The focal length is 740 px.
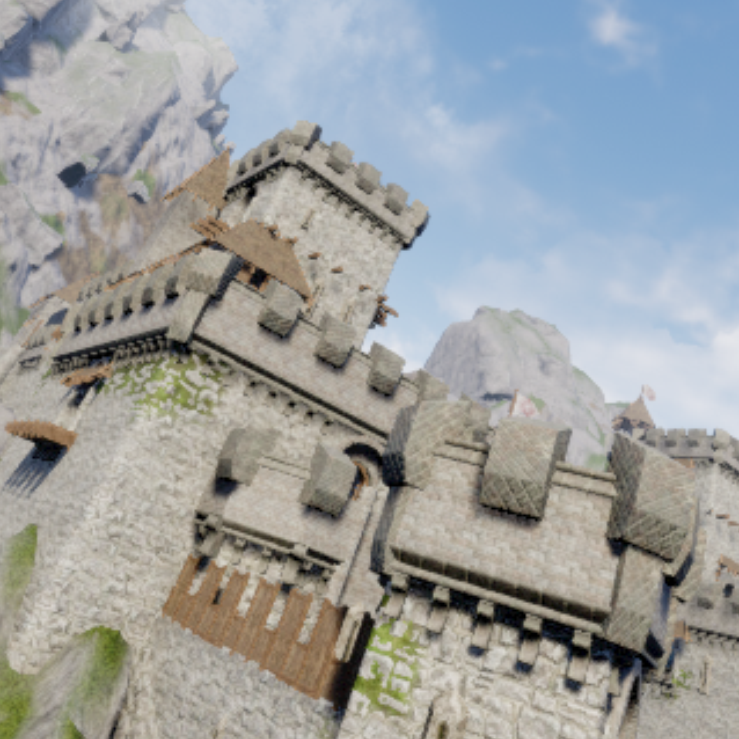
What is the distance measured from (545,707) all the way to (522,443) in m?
4.84

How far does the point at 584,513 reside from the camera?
51.5 ft

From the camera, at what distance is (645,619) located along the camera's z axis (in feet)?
48.7

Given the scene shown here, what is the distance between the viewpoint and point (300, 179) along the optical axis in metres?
48.0

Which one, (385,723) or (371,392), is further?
(371,392)

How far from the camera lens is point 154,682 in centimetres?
2859

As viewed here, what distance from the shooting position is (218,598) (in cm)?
2909

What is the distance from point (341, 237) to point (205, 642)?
28.7 m

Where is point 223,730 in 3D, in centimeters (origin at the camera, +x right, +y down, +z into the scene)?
(-377, 971, 2384)

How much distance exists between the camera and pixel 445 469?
56.8 feet

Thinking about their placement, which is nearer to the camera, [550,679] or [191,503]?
[550,679]

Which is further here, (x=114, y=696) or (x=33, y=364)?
(x=33, y=364)

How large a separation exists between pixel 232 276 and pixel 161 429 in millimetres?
6536

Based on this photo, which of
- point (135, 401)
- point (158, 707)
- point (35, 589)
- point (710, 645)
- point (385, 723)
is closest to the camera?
point (385, 723)

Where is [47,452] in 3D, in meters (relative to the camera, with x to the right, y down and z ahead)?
(-14.45, 3.36, 38.05)

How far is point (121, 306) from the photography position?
40.3 meters

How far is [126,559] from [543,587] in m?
19.0

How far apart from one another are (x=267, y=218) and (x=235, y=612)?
87.7 ft

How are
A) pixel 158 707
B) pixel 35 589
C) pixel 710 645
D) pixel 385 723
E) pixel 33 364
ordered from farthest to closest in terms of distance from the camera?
pixel 33 364 > pixel 710 645 > pixel 35 589 > pixel 158 707 > pixel 385 723

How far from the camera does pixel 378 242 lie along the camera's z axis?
51.3 metres

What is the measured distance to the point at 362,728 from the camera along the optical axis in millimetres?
16485

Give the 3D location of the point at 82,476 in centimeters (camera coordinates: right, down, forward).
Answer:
(-1087, 374, 3216)

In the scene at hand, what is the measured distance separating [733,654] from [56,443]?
5101 cm
